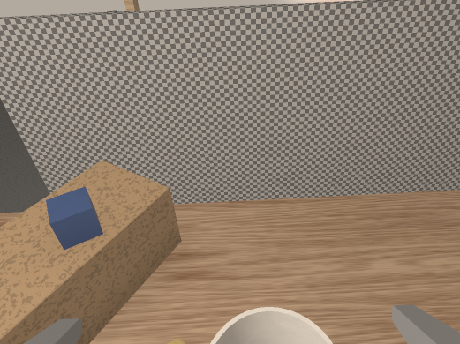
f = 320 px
Q: Are your fingers closer to the box located at (74, 279) or the spot at (227, 336)?
A: The spot at (227, 336).
Q: tcp to the cube located at (73, 218) along the approach axis, how far
I need it in cm. Say it as you would aloud.
A: Fifteen centimetres.
Q: How far does the arm still need to advance before the fingertips are even with the spot at (454, 217) in cm? Say it as you would aloud.
A: Twenty-seven centimetres.
Q: Horizontal alignment with the cube located at (73, 218) requires moving which way, left or right?
A: Left.
